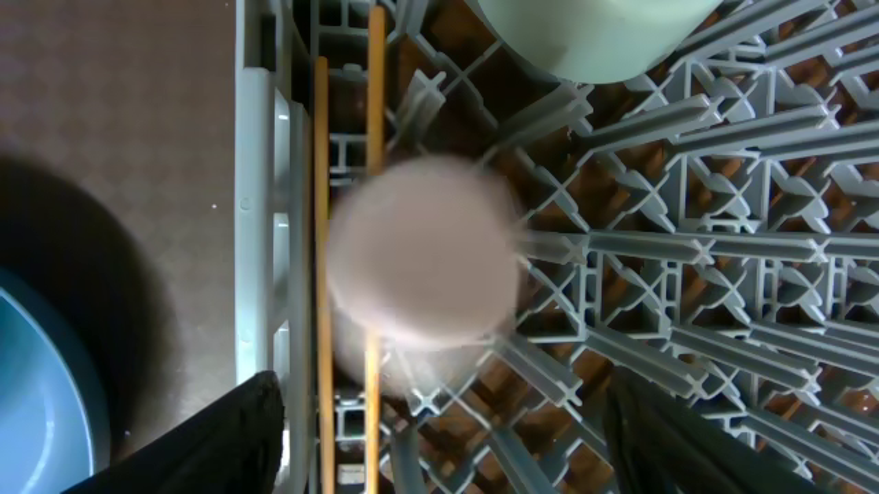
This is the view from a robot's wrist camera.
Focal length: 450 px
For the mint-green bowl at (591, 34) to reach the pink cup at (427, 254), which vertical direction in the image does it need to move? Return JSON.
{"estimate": "down"}
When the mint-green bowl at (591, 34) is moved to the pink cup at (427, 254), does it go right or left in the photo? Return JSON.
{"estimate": "left"}
